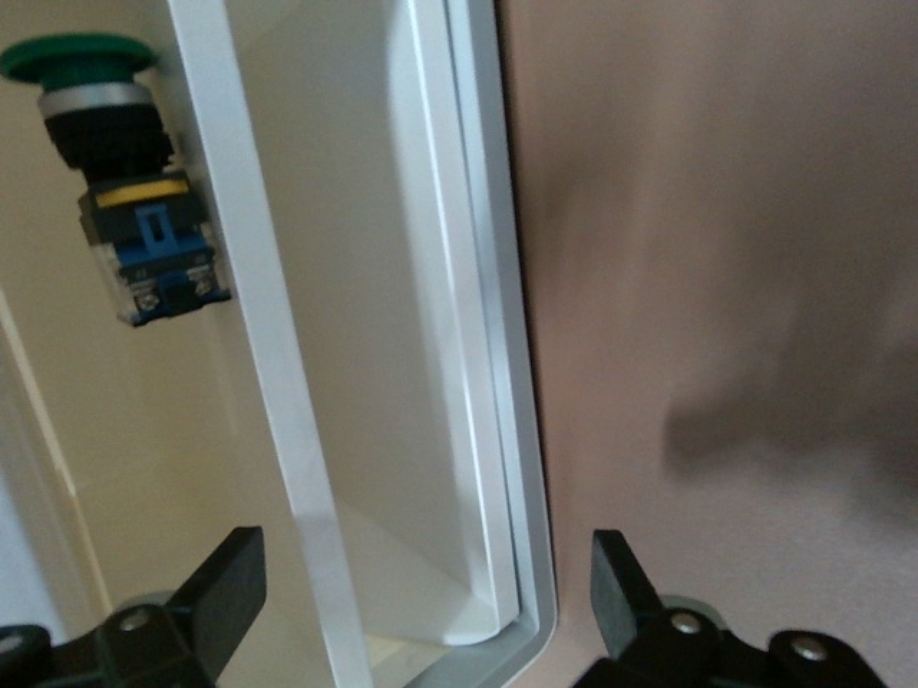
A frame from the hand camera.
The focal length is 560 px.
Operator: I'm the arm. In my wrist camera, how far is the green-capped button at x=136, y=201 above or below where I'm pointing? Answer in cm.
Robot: up 10.4
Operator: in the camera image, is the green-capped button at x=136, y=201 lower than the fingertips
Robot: no
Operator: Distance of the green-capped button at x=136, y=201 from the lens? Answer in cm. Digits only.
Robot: 15.3
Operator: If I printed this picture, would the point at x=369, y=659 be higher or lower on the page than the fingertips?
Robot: lower
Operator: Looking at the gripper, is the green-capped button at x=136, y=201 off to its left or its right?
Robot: left
